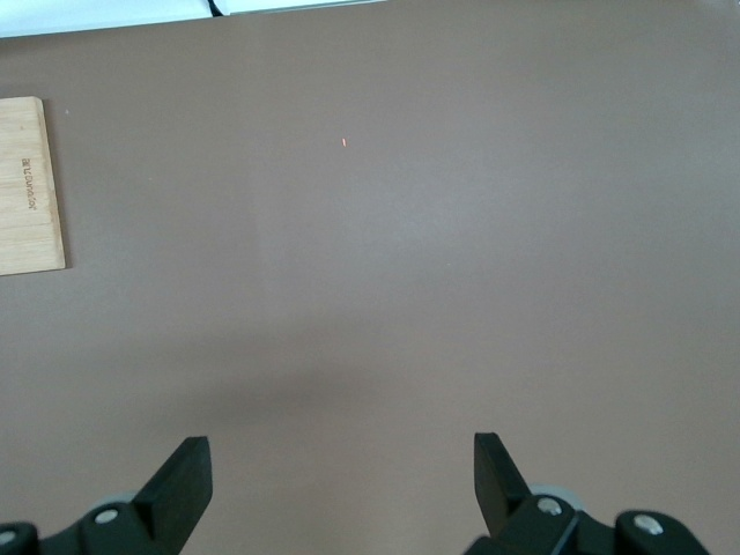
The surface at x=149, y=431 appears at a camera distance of 64.4 centimetres.
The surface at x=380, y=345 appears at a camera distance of 65.0 centimetres.
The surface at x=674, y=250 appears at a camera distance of 65.7 centimetres.
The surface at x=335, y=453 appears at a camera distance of 65.2 centimetres.
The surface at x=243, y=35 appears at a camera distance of 63.1 centimetres.
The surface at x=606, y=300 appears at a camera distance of 65.7 centimetres.
